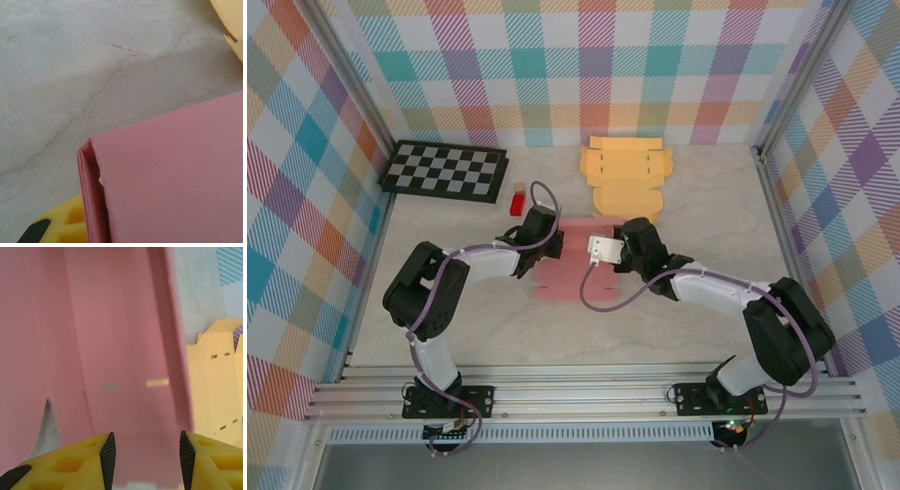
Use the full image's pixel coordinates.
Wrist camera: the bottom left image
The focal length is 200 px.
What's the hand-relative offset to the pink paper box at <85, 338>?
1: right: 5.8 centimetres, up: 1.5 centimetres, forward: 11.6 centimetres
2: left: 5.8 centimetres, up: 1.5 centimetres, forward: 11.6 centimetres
2
